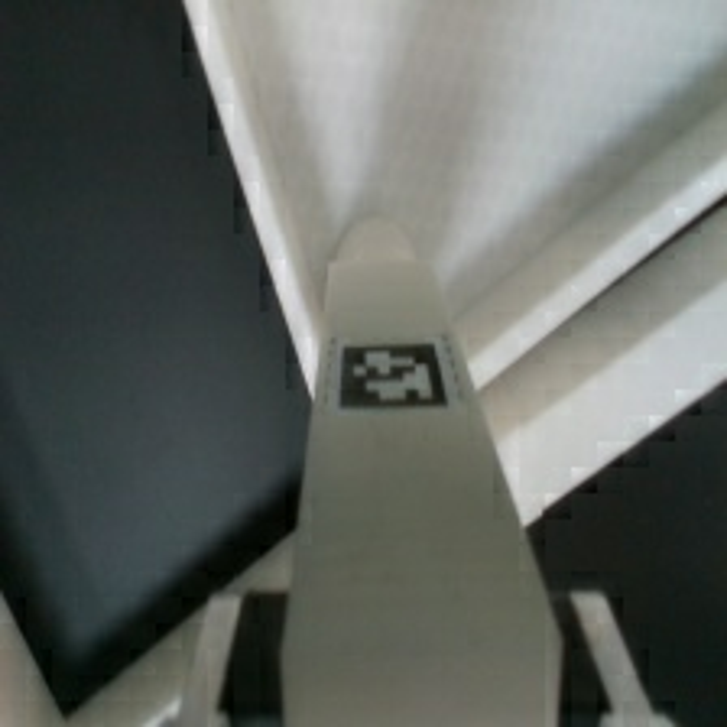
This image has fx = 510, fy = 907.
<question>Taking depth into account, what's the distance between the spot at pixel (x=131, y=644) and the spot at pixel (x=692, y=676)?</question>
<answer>249 millimeters</answer>
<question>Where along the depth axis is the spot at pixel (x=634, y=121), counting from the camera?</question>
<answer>181 millimeters</answer>
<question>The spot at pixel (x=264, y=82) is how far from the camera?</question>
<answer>173 millimeters</answer>
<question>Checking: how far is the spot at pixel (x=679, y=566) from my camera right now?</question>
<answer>223 millimeters</answer>
